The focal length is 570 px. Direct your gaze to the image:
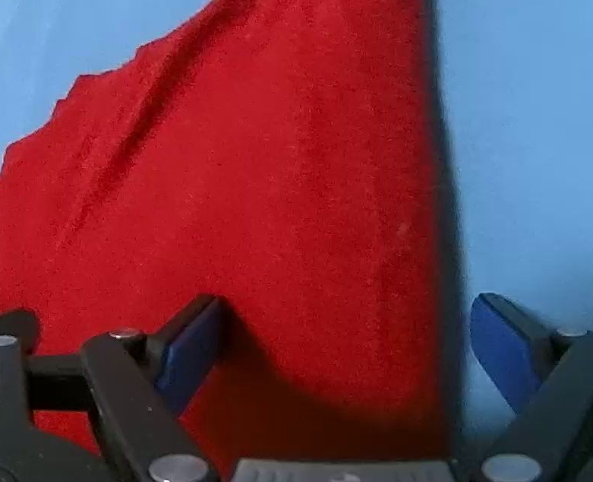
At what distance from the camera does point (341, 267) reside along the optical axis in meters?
0.13

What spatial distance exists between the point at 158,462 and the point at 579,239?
0.11 meters

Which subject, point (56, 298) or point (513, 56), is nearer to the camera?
point (513, 56)

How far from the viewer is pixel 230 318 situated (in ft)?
0.48

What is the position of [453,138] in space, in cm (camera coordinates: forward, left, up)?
(15.5, -4.5, 2.9)

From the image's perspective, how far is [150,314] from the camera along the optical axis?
0.16 meters

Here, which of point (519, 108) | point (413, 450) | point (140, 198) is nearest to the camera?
point (413, 450)

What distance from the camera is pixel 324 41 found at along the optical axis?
0.15 m

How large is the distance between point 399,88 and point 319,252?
5.1 cm

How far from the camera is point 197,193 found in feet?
0.55

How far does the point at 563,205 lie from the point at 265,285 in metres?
0.08

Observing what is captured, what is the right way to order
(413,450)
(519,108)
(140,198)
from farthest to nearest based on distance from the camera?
1. (140,198)
2. (519,108)
3. (413,450)

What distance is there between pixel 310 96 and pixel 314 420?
0.277 feet

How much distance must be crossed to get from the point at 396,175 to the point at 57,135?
163 millimetres

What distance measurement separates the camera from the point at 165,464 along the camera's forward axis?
63 millimetres

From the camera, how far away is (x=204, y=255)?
15.7cm

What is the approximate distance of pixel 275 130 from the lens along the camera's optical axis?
0.15m

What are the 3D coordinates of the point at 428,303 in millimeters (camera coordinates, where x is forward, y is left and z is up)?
(132, -31, -15)

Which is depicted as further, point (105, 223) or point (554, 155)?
point (105, 223)

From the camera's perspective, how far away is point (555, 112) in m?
0.14

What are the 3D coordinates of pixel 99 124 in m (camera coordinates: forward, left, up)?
(0.213, 0.080, 0.045)

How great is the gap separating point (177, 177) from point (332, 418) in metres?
0.09

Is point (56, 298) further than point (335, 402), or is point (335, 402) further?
point (56, 298)
